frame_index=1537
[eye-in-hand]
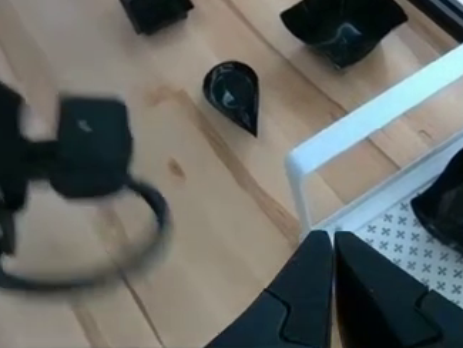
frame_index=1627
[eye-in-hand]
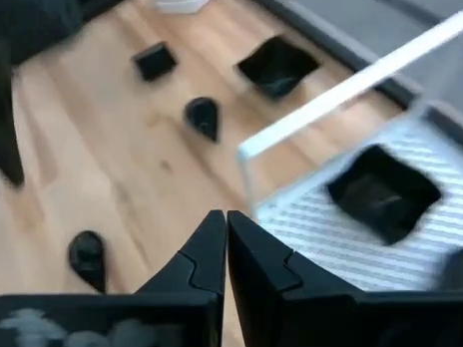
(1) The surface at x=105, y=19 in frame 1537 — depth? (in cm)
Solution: About 50.5 cm.
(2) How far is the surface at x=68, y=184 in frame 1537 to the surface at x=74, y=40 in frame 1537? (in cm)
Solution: Best guess: 28.2 cm.
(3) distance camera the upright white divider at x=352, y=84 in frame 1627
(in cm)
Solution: 25.6 cm, roughly.
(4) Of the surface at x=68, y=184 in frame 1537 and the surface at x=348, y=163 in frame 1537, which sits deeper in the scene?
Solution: Probably the surface at x=348, y=163 in frame 1537.
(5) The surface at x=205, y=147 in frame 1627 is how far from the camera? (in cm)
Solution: It's about 43.2 cm away.
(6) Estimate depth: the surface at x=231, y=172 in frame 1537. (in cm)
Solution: Its depth is about 40.0 cm.
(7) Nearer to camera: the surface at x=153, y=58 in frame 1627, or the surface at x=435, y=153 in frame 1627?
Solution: The surface at x=435, y=153 in frame 1627 is closer to the camera.
